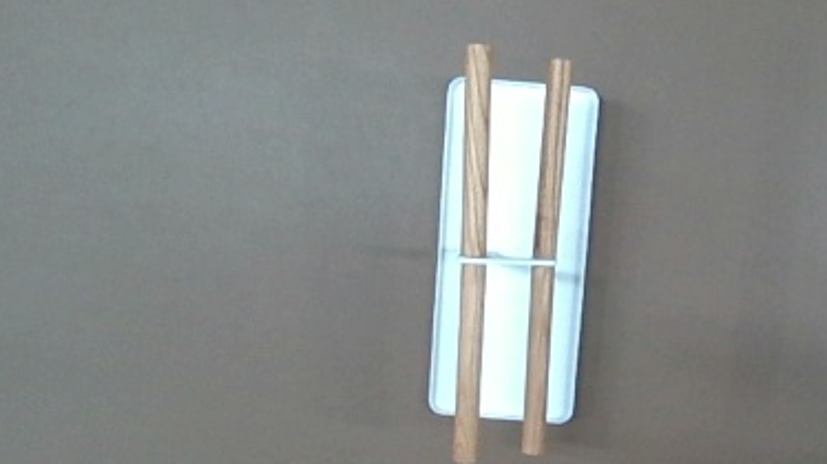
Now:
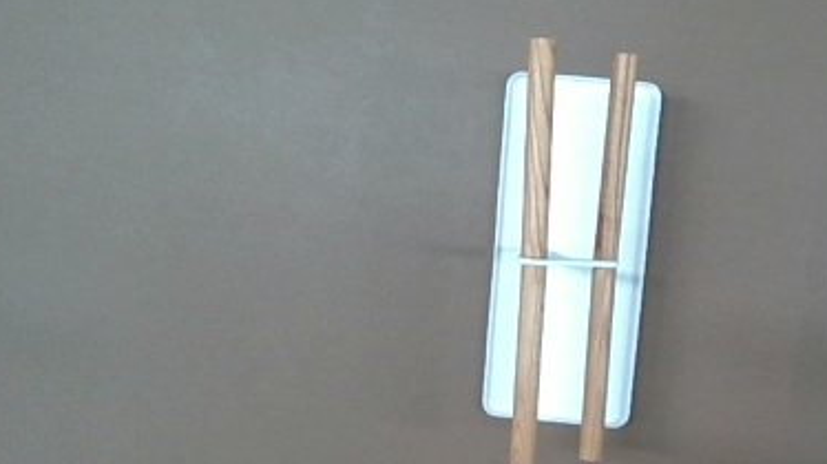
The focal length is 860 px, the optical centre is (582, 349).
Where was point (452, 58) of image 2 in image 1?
[393, 63]
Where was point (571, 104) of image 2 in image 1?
[508, 108]
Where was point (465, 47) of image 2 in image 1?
[406, 53]
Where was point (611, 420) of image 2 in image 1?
[553, 416]
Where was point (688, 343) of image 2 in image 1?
[628, 340]
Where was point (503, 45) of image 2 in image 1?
[443, 50]
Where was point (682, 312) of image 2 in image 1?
[621, 310]
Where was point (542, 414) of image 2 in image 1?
[485, 410]
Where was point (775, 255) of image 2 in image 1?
[710, 253]
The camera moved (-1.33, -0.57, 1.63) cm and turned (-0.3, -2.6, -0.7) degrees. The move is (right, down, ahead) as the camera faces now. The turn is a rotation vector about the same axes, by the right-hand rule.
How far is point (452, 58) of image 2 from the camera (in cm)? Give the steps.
Same point in image 1: (393, 63)
Lens distortion: small
With the camera's turn undone = (393, 63) rotated by (0.3, 2.6, 0.7) degrees = (437, 58)
Shift in x = 437 - 452 = -15 px
Pixels from centre = 437 - 582 = -145 px
Depth = (focal length * move right - pixels from centre * move ahead) / shift = (860 * (-1.33) - (-145) * 1.63) / (-15) = (-1143.8 - (-236.35)) / (-15) = -907.45 / (-15) = 60.5 cm
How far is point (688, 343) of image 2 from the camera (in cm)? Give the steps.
Same point in image 1: (628, 340)
Lens distortion: small
With the camera's turn undone = (628, 340) rotated by (0.3, 2.6, 0.7) degrees = (667, 336)
Shift in x = 667 - 688 = -21 px
Pixels from centre = 667 - 582 = 85 px
Depth = (focal length * move right - pixels from centre * move ahead) / shift = (860 * (-1.33) - 85 * 1.63) / (-21) = (-1143.8 - 138.55) / (-21) = -1282.35 / (-21) = 61.1 cm
